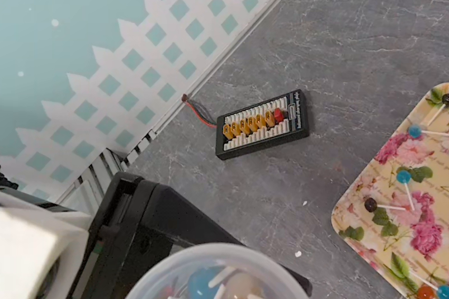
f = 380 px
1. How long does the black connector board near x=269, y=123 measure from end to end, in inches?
Maybe 6.3 inches.
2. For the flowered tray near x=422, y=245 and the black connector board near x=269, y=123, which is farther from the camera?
The black connector board, it's more distant.
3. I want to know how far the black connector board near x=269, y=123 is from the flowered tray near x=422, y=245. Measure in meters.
Best guess: 0.274 meters.
